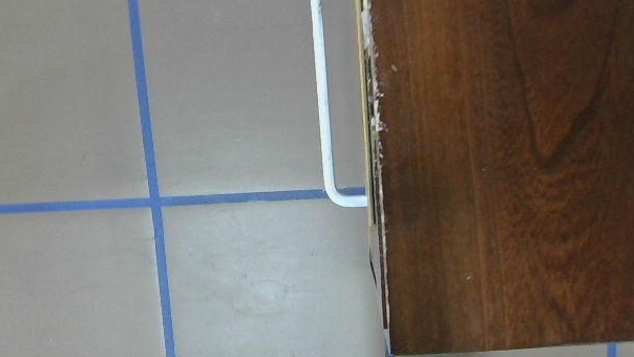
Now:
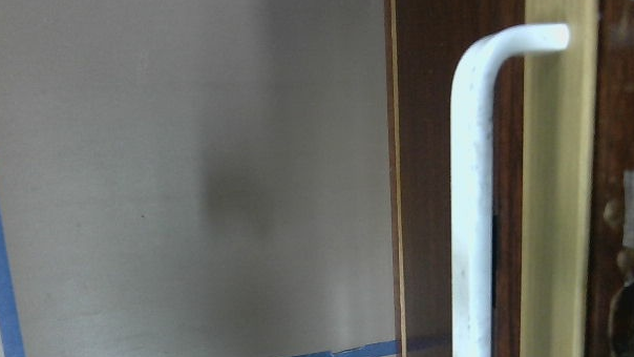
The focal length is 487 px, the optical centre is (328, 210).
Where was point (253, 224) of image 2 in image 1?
[276, 106]
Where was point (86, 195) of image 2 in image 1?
[188, 87]
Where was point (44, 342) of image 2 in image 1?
[165, 167]
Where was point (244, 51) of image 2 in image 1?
[271, 6]
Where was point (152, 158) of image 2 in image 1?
[222, 67]
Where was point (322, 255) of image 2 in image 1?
[317, 128]
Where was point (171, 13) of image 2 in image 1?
out of view
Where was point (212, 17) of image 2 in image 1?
out of view
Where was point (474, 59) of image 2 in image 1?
out of view
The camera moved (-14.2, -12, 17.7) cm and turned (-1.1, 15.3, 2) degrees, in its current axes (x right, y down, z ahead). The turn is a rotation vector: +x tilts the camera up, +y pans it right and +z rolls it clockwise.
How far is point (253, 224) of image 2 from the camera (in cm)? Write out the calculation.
Same point in image 1: (276, 106)
Lens distortion: small
With the camera's turn undone = (276, 106) rotated by (1.1, -15.3, -2) degrees = (132, 93)
Parallax in y = 93 - 224 = -131 px
Pixels from centre = 93 - 210 = -117 px
Depth = (focal length * move down - pixels from centre * move ahead) / parallax = (487 * (-12) - (-117) * 17.7) / (-131) = (-5844 - (-2070.9)) / (-131) = -3773.1 / (-131) = 28.8 cm
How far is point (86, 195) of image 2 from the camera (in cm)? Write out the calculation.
Same point in image 1: (188, 87)
Lens distortion: small
With the camera's turn undone = (188, 87) rotated by (1.1, -15.3, -2) degrees = (25, 69)
Parallax in y = 69 - 195 = -126 px
Pixels from centre = 69 - 210 = -141 px
Depth = (focal length * move down - pixels from centre * move ahead) / parallax = (487 * (-12) - (-141) * 17.7) / (-126) = (-5844 - (-2495.7)) / (-126) = -3348.3 / (-126) = 26.6 cm
